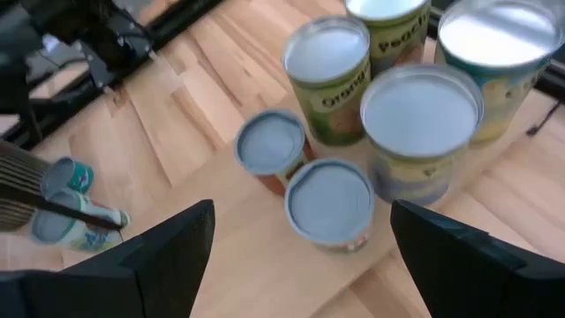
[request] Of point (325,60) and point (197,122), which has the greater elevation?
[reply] Point (325,60).
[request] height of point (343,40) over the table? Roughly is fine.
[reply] 0.14 m.
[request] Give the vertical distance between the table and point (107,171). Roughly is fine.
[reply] 0.00 m.
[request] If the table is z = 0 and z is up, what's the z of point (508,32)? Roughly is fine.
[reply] 0.14 m.
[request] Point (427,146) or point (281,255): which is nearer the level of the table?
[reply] Point (281,255).
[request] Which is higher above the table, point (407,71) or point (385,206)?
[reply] Point (407,71).
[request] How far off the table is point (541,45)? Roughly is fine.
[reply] 0.14 m.
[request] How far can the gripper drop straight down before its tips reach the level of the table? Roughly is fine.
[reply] 0.20 m.
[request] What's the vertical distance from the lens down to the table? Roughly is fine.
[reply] 0.30 m.
